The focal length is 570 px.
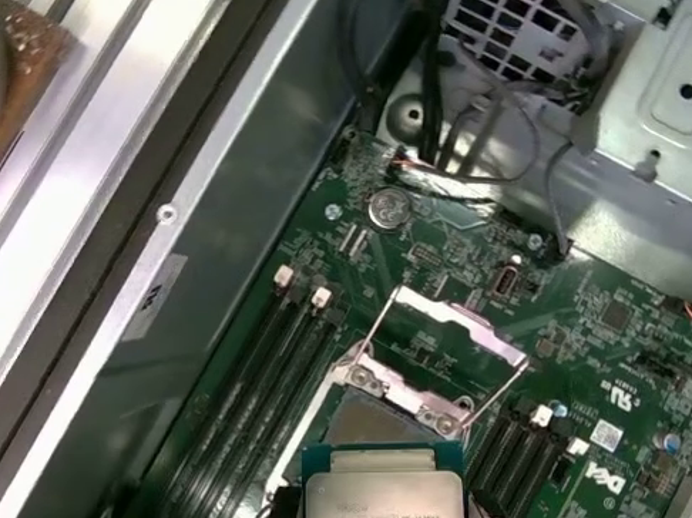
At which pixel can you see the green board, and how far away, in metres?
(632,352), 0.272 metres

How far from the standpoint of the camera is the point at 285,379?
0.895ft

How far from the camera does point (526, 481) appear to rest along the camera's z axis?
0.262 metres

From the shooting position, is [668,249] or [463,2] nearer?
[463,2]

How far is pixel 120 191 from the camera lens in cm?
13.2

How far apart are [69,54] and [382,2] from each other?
187mm

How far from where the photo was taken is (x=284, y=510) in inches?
5.40

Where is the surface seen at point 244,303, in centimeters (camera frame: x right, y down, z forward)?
(-5.0, 2.2, 27.9)

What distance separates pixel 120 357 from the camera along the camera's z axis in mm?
172

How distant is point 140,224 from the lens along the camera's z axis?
0.435ft

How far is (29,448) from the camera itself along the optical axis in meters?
0.127

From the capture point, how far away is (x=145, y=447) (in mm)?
263

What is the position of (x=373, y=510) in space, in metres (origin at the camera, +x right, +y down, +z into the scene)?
(0.007, 0.066, 0.147)

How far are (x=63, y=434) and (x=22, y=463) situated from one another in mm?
11

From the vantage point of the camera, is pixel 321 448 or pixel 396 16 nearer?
pixel 321 448

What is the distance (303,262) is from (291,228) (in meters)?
0.018

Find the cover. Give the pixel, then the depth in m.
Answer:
(440,336), 0.276 m

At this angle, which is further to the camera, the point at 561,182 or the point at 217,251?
the point at 561,182

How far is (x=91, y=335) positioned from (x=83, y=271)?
15 millimetres
